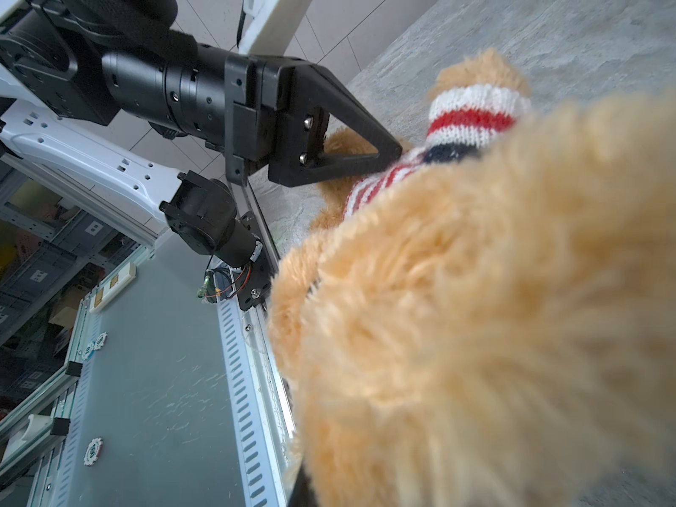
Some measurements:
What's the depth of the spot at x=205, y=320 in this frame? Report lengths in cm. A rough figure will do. That's 47 cm.
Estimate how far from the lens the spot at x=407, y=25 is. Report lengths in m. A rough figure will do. Close to 0.69 m.
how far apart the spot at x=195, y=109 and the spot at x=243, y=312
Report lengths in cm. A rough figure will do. Looks like 30 cm.
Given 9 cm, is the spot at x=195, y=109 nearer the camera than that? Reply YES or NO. NO
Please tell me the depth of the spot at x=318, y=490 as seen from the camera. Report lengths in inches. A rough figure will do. That's 2 in.
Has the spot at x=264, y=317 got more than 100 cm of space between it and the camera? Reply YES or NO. NO
